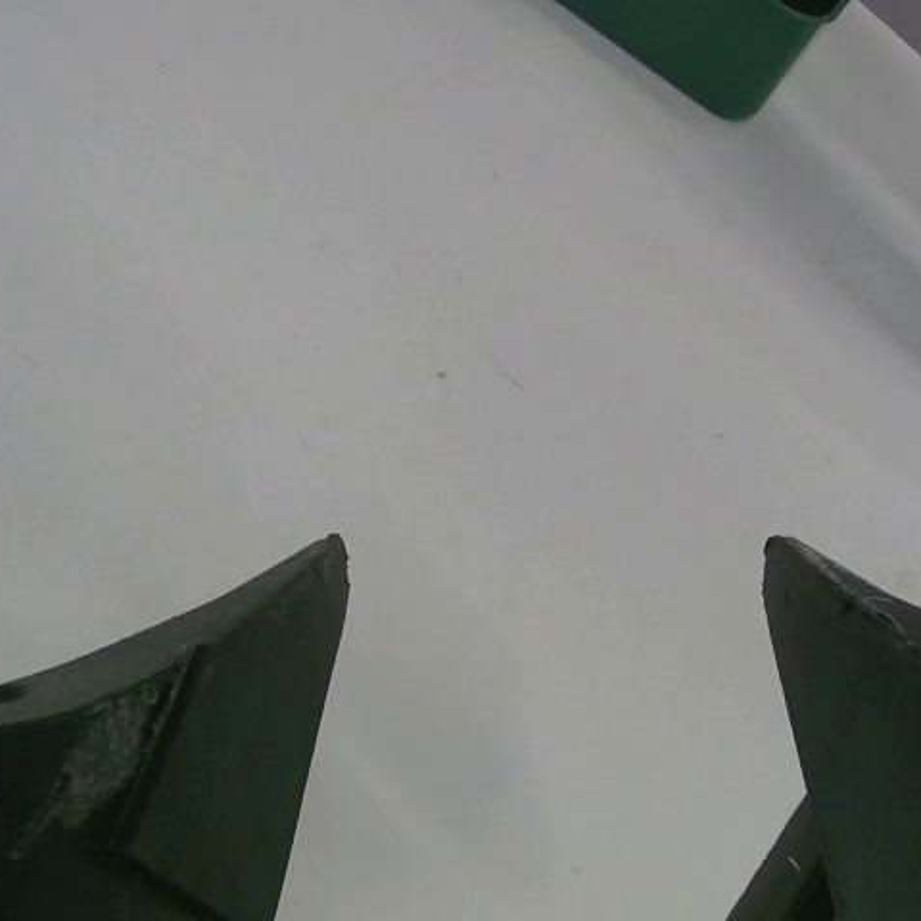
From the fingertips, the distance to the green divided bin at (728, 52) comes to 417mm.
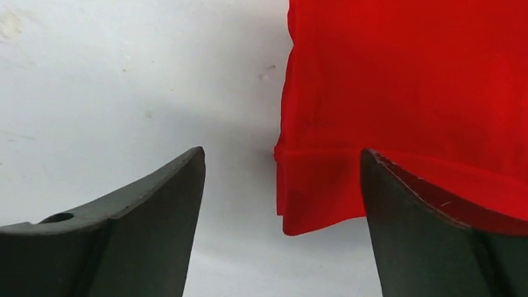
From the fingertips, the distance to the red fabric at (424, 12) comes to 98mm.
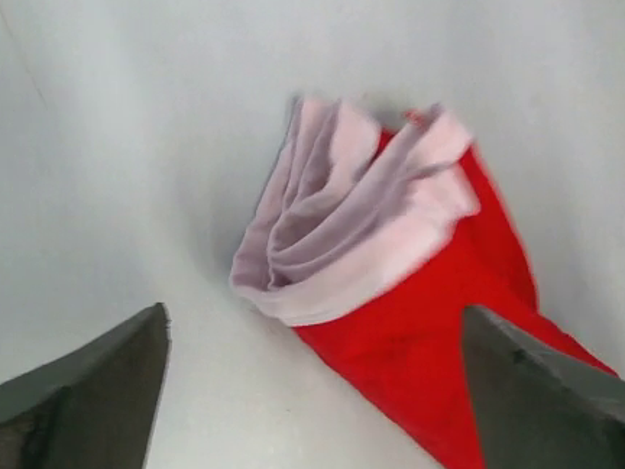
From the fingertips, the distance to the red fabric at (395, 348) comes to 87mm.
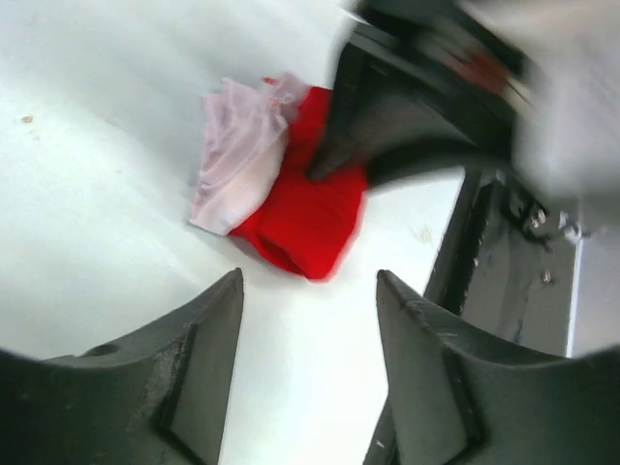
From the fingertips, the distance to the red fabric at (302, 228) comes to 56mm.
